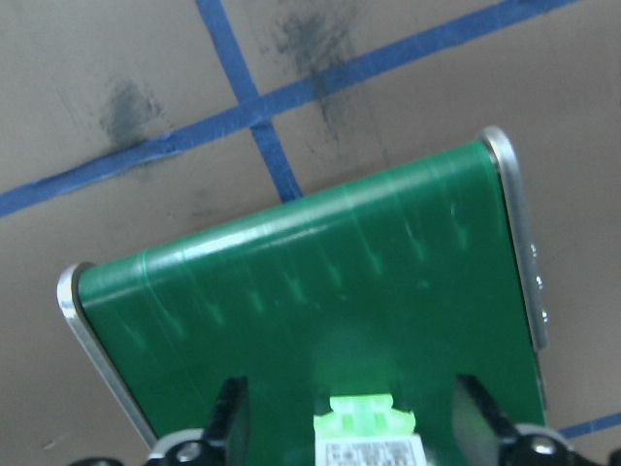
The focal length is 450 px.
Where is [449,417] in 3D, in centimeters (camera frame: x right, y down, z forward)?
(3.7, 5.2, 12.3)

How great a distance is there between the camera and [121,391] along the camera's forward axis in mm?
167

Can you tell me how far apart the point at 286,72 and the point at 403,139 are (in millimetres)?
61

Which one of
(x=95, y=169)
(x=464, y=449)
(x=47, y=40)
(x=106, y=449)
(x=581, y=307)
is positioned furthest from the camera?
(x=106, y=449)

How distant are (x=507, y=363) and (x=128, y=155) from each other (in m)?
0.185

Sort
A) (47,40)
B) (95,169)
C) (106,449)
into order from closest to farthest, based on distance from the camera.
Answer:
(47,40), (95,169), (106,449)

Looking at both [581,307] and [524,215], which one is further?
[581,307]

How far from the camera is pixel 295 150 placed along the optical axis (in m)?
0.210

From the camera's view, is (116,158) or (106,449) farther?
(106,449)

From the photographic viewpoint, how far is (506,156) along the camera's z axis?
0.143m

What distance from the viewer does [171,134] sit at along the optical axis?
206 mm

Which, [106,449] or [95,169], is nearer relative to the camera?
[95,169]

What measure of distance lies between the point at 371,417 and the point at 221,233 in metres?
0.089

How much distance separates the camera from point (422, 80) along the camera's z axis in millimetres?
199

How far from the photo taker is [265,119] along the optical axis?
0.204 metres

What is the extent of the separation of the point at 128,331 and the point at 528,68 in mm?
197

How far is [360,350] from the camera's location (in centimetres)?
16.6

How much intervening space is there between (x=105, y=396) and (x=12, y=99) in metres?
0.167

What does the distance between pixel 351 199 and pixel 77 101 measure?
0.450 ft

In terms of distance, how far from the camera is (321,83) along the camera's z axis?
0.199 m

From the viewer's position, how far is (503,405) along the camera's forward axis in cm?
17.5

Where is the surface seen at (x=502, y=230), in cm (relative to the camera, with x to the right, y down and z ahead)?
(6.2, 0.0, 15.0)

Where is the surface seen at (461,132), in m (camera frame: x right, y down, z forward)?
(0.067, -0.045, 0.208)
